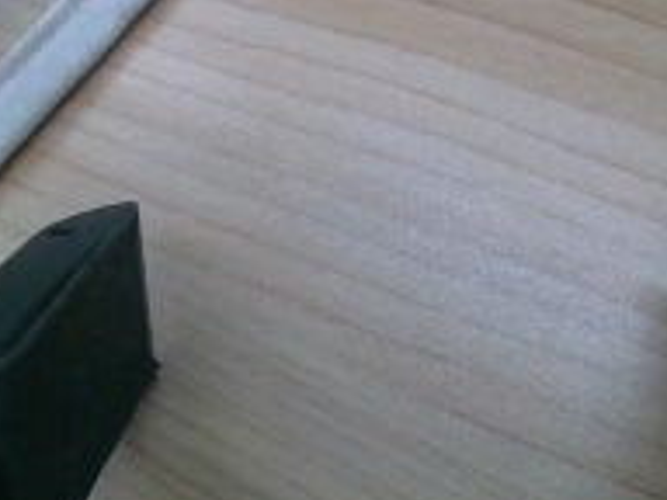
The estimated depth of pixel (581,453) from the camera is 4.1 inches.
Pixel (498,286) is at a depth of 4.5 inches.
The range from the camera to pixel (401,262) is 4.6 inches.
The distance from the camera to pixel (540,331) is 4.4 inches.
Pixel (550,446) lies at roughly 4.1 inches from the camera.
